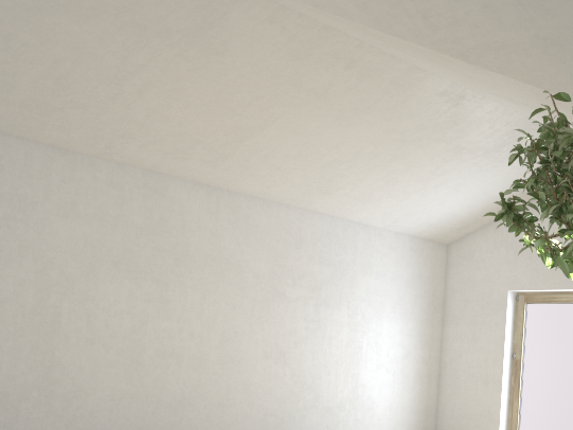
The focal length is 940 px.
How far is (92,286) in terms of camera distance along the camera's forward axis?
8.69 meters

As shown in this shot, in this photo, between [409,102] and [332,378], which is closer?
[409,102]

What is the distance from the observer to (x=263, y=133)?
29.4 feet

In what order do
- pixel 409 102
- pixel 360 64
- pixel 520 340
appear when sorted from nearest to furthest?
pixel 360 64 < pixel 409 102 < pixel 520 340

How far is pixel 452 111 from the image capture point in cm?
922

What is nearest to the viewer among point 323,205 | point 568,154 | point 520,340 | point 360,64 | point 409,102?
point 568,154

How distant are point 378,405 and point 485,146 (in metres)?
3.41

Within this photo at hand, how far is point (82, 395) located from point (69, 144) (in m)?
2.25

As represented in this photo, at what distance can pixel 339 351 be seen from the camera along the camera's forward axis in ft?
35.5

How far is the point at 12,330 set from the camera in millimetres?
8118

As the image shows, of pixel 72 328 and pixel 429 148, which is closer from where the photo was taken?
pixel 72 328

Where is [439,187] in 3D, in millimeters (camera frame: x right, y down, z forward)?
(1737, -304, 10723)

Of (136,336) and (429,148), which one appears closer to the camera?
(136,336)

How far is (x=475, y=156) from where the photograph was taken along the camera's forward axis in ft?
33.3

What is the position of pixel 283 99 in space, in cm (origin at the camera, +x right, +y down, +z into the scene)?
(-2, -101, 849)

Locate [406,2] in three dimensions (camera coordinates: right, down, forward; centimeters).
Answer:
(79, -138, 633)

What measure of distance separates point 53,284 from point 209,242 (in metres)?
1.80

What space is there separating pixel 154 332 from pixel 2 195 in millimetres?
1938

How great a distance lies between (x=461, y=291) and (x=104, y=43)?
6354mm

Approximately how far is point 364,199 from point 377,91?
2210 millimetres

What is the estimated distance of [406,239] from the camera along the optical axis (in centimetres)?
1178

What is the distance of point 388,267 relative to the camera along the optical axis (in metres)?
11.5

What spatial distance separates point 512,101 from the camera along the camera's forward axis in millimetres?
8433
